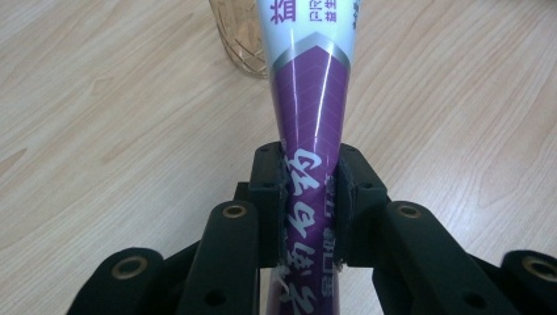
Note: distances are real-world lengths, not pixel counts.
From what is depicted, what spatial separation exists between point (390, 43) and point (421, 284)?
238 mm

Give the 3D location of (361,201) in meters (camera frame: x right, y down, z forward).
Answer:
(0.022, 0.012, 0.077)

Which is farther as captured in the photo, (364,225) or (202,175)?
(202,175)

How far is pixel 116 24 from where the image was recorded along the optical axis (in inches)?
10.17

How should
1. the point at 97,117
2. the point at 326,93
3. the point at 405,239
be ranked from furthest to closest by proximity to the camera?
the point at 97,117 → the point at 326,93 → the point at 405,239

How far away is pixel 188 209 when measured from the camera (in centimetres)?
20.0

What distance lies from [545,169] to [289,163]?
22.5 cm

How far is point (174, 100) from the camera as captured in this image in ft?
0.755

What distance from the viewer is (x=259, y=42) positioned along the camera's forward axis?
0.688 feet

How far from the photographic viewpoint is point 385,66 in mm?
238

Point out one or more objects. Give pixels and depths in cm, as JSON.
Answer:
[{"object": "tube", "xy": [309, 118], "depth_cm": 8.6}]

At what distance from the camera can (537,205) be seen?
0.649 feet

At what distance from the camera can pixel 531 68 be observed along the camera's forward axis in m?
0.236

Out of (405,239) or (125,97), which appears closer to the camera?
(405,239)

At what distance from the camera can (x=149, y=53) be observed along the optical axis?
24.7 cm

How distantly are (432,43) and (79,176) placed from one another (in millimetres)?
305

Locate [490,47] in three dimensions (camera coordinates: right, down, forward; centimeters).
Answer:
(18.3, -9.5, 24.3)

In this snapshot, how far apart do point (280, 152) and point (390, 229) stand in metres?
0.044
